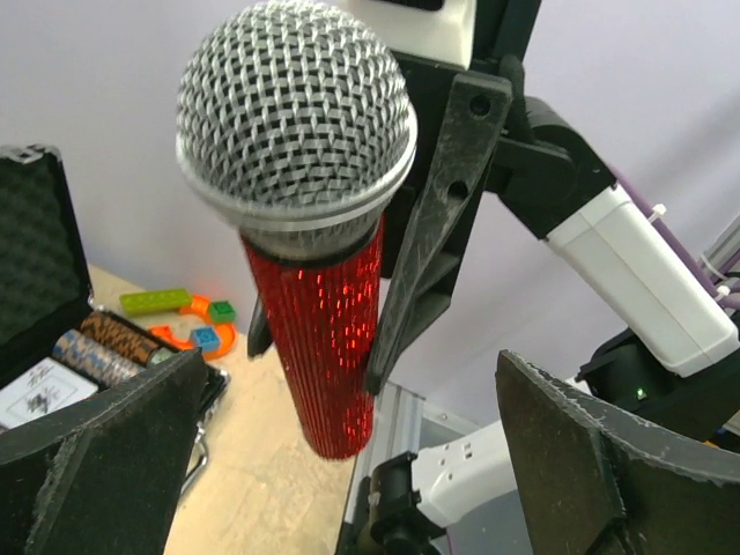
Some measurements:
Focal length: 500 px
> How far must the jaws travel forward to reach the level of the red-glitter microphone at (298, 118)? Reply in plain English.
In the gripper's forward direction, the gap from the tips to the red-glitter microphone at (298, 118) measures 0.5cm.
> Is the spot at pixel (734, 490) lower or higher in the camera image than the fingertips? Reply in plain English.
The spot at pixel (734, 490) is lower in the camera image.
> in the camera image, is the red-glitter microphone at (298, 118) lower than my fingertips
No.
